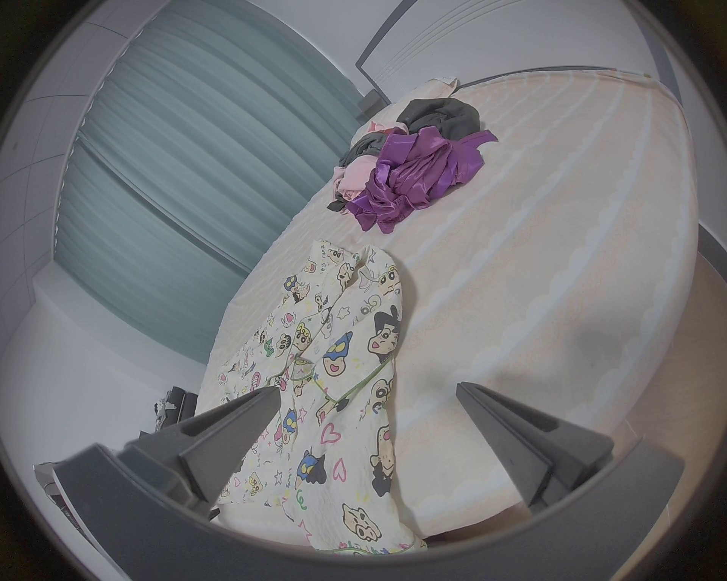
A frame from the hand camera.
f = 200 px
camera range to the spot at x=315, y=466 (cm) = 15.9
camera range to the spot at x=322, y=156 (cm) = 131.3
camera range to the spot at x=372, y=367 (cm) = 18.9
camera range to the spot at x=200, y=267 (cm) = 142.3
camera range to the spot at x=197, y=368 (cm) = 188.3
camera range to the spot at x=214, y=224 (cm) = 131.1
